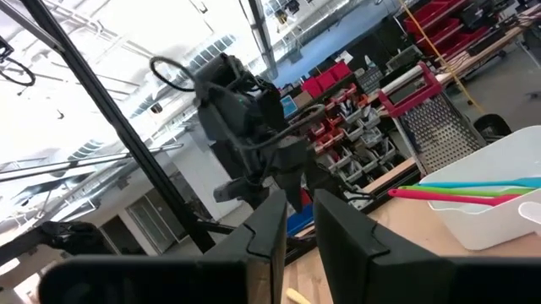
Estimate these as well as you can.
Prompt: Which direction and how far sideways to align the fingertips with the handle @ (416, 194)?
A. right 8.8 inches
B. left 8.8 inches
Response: A

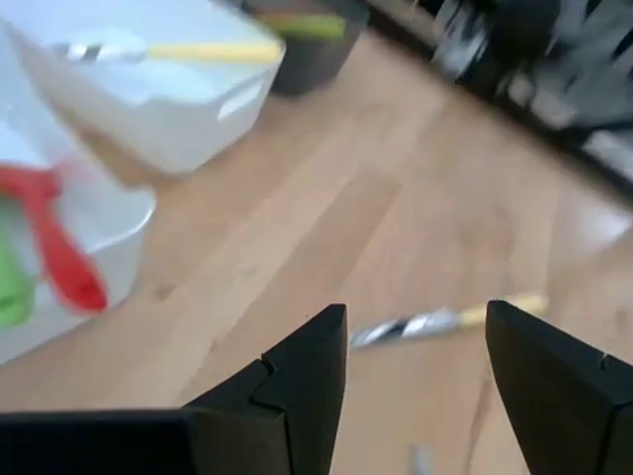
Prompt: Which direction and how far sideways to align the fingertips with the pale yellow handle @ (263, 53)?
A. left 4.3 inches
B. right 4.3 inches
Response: A

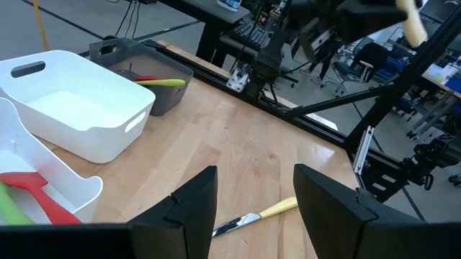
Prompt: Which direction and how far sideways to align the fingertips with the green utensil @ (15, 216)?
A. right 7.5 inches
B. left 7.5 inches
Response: B

